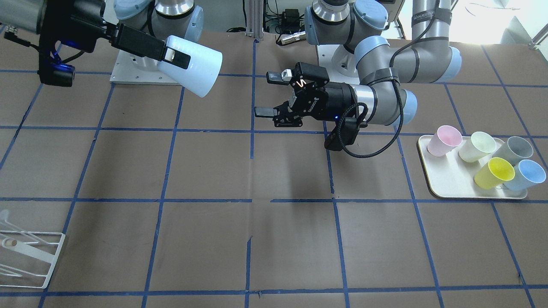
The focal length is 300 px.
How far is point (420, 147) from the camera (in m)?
0.964
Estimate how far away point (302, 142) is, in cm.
95.5
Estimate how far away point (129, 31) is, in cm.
37.8
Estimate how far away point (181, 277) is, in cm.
74.4
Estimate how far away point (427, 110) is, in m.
1.047
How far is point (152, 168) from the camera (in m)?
0.891
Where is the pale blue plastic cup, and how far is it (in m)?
(204, 72), 0.477 m
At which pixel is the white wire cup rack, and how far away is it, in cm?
(27, 260), 73.9 cm
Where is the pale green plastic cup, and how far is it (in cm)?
(480, 144), 93.2 cm
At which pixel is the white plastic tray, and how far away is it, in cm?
(449, 176), 91.7 cm
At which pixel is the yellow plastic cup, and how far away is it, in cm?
(493, 175), 85.0 cm
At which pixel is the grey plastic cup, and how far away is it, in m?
(515, 149), 0.911 m
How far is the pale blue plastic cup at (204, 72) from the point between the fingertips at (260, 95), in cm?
11.2
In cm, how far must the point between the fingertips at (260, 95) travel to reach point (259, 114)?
4.5
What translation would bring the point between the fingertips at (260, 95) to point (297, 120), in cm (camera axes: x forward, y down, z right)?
7.2, 3.6, 7.2
